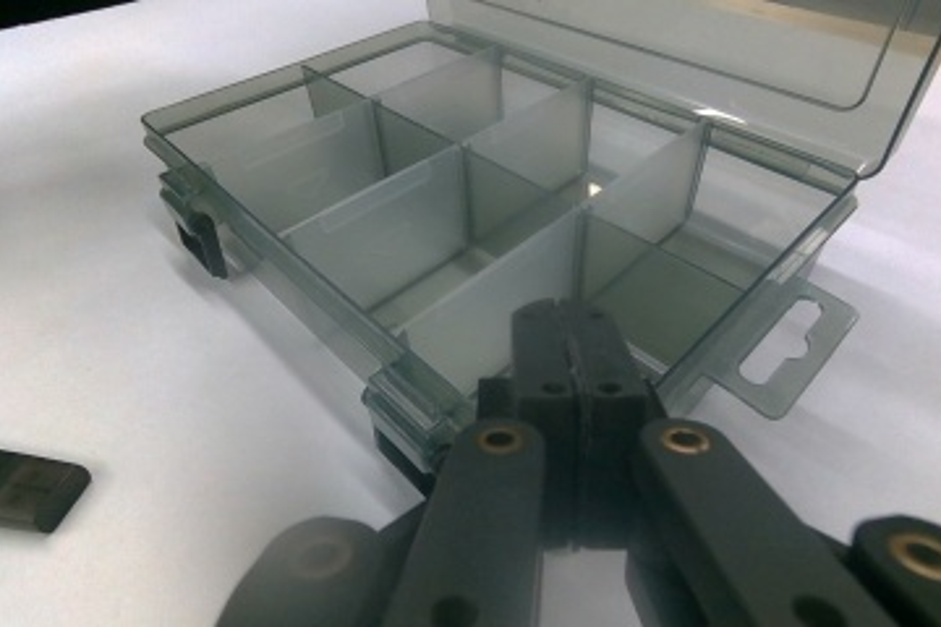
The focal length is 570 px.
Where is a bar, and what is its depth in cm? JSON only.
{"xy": [6, 482], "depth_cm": 13.4}
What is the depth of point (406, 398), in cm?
11.6
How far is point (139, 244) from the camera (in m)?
0.21
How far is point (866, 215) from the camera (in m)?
0.21
